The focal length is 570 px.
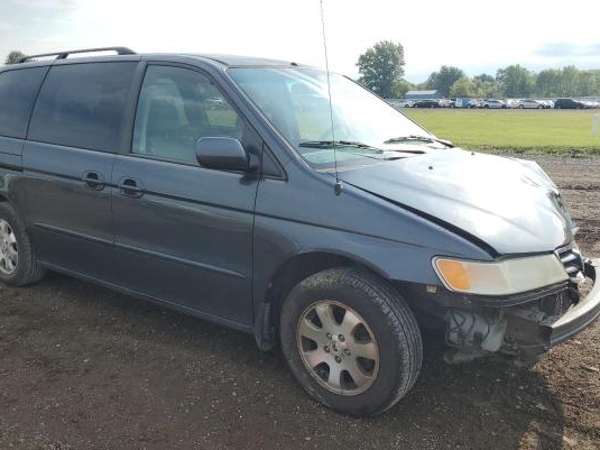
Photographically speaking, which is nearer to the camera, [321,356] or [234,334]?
[321,356]

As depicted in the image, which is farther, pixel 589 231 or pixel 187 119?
pixel 589 231

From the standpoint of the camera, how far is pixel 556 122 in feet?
99.2

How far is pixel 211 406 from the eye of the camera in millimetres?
3179

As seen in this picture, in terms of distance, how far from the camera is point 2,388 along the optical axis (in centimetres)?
334

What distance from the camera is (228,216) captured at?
3.36m

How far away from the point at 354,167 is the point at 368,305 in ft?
2.78

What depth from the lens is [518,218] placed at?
121 inches

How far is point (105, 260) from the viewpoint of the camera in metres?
4.09

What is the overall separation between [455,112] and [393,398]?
170 feet

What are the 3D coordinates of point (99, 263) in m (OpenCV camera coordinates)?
(-1.47, 0.28, 4.16)

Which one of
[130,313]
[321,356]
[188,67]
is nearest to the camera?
[321,356]

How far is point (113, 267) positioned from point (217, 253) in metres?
1.04

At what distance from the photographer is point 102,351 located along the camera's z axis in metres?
3.85

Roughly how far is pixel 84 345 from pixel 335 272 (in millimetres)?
2012

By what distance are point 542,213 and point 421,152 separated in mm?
921

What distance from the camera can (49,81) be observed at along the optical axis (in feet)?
15.2

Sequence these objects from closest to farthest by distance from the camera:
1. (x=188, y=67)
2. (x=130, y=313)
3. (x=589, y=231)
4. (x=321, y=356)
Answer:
(x=321, y=356)
(x=188, y=67)
(x=130, y=313)
(x=589, y=231)

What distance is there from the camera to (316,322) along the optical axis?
3.16 meters

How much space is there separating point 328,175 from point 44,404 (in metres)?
2.05

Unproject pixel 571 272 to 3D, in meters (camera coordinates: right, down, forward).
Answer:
(1.46, 0.25, 3.13)

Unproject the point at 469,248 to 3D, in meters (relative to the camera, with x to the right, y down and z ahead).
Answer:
(0.80, 0.11, 2.73)
